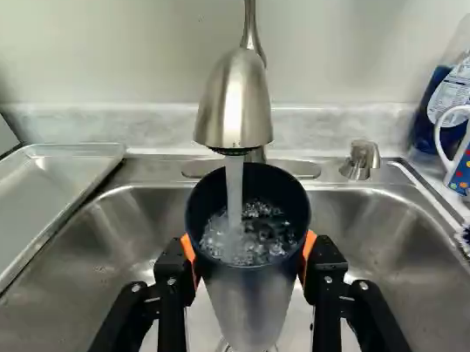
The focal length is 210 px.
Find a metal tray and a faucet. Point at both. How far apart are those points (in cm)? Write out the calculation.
Metal tray: pixel (16, 204), depth ~ 33.3 cm
Faucet: pixel (364, 158), depth ~ 35.5 cm
Gap in the image plane ~ 58.5 cm
Depth gap = 35.5 - 33.3 = 2.2 cm
Straight-line distance = sqrt(gap in the image plane**2 + depth gap**2) = sqrt(58.5**2 + 2.2**2) = 58.5 cm
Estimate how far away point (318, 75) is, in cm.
39.0
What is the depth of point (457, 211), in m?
0.31
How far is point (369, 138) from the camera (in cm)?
43.1
